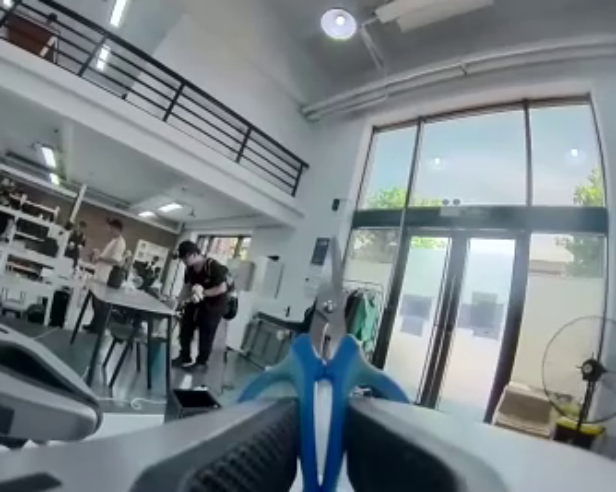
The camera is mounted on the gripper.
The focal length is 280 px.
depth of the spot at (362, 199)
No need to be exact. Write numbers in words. Sixteen feet.
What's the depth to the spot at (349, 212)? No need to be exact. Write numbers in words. Fifteen feet.
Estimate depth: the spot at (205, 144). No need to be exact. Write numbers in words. Thirteen feet.
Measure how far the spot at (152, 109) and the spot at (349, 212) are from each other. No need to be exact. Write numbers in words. Twelve feet.
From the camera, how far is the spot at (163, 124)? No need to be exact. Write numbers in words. Twelve feet.
